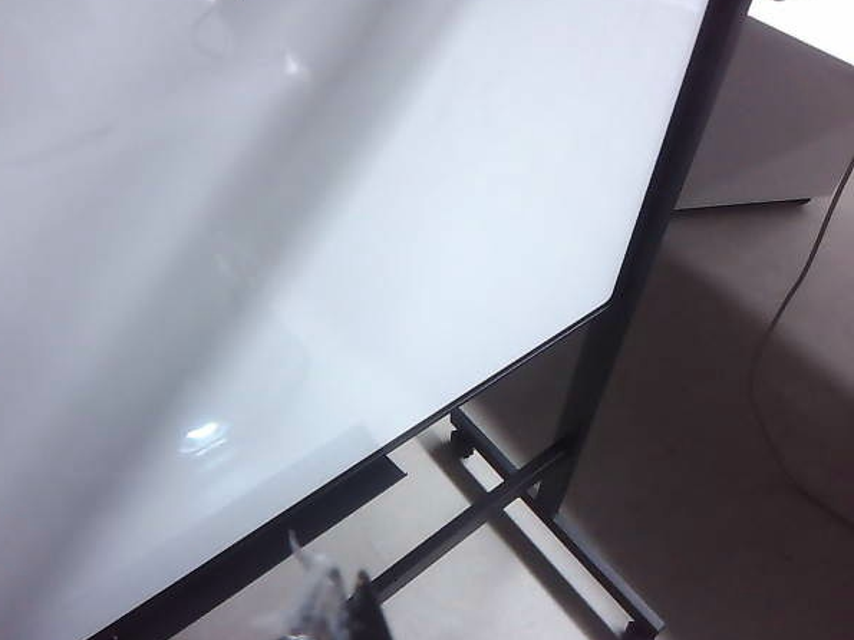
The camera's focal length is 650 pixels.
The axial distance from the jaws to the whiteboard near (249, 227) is 10.5 inches.
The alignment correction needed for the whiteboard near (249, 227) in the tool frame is 3.1 inches left and 1.5 inches down.
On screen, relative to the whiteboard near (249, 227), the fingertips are lower.
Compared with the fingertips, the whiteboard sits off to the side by 3.1 inches left.
